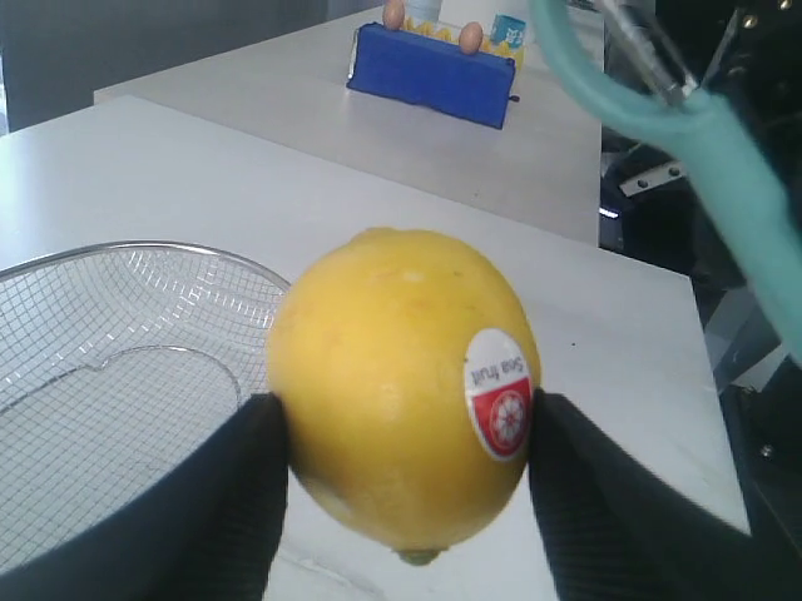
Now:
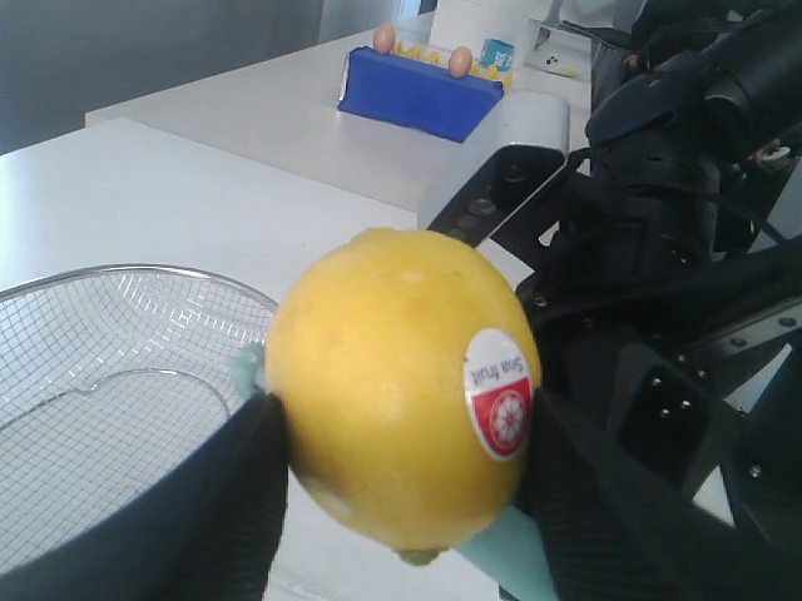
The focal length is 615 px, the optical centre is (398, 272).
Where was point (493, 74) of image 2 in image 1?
[504, 51]
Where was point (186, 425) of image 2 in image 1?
[196, 401]
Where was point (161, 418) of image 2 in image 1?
[171, 395]
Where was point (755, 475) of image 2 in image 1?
[765, 454]
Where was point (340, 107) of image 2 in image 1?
[348, 85]
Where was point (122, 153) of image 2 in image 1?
[130, 131]
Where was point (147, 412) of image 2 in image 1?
[157, 388]
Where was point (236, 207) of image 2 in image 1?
[244, 185]
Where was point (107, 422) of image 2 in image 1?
[118, 398]
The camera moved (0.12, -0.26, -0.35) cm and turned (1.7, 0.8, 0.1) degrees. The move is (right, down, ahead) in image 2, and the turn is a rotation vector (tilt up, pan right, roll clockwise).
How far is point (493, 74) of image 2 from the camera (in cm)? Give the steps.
Same point in image 1: (504, 51)
Lens distortion: small
With the camera's turn undone = (504, 51) rotated by (-1.7, -0.8, -0.1) degrees = (494, 72)
Parallax in y = 72 - 74 = -2 px, too small to triangulate
Depth ≈ 126.3 cm
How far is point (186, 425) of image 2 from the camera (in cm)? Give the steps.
Same point in image 1: (196, 401)
Lens distortion: small
With the camera's turn undone = (196, 401) rotated by (-1.7, -0.8, -0.1) degrees = (185, 421)
Parallax in y = 421 - 425 = -4 px, too small to triangulate
Depth ≈ 39.5 cm
